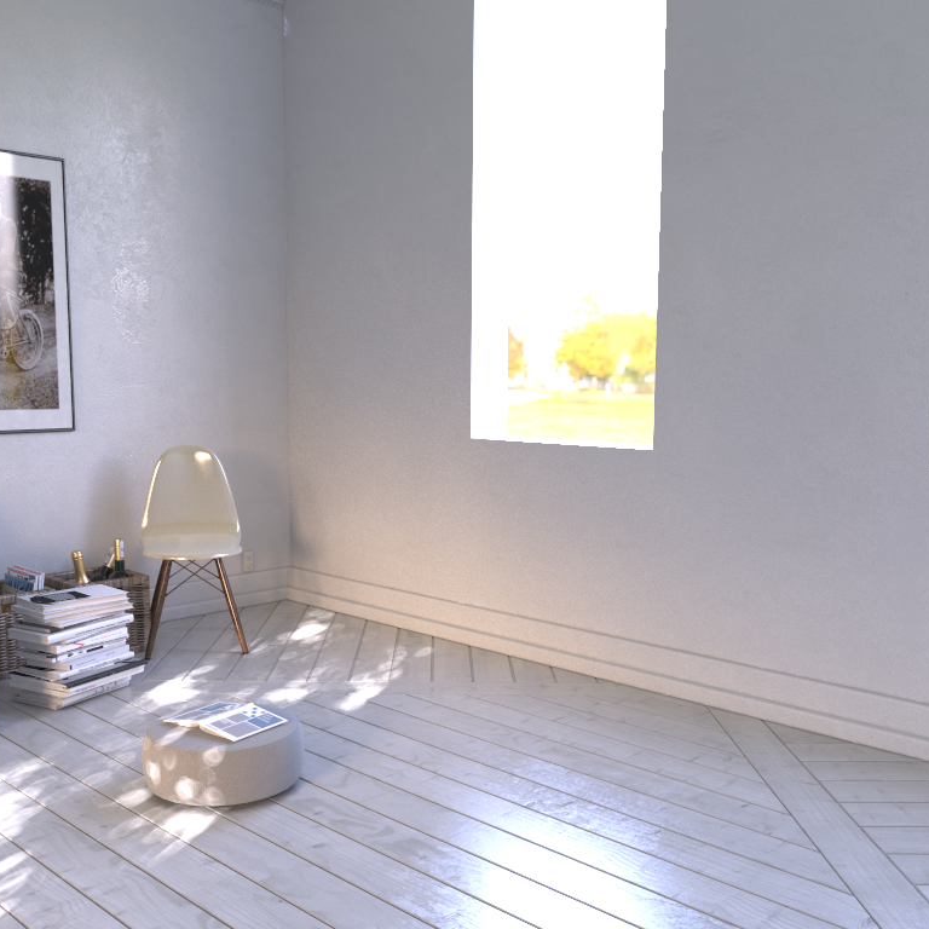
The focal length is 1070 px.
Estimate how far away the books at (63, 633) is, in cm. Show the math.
Edge pixels: (7, 630), (131, 622)
Actual size: about 37.5 cm
Size in the image = sqrt((131 - 7)^2 + (630 - 622)^2) = 124 px
Depth = focal length * actual size / size in the image = 1070 * 37.5 / 124 = 323.6 cm
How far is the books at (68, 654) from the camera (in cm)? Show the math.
Edge pixels: (17, 654), (129, 650)
Actual size: about 34.1 cm
Size in the image = sqrt((129 - 17)^2 + (654 - 650)^2) = 112 px
Depth = focal length * actual size / size in the image = 1070 * 34.1 / 112 = 325.8 cm
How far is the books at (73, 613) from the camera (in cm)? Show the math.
Edge pixels: (14, 610), (131, 610)
Actual size: about 35.5 cm
Size in the image = 131 - 14 = 117 px
Depth = focal length * actual size / size in the image = 1070 * 35.5 / 117 = 324.7 cm
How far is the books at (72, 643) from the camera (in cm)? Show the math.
Edge pixels: (19, 648), (129, 634)
Actual size: about 33.6 cm
Size in the image = sqrt((129 - 19)^2 + (648 - 634)^2) = 111 px
Depth = focal length * actual size / size in the image = 1070 * 33.6 / 111 = 323.9 cm
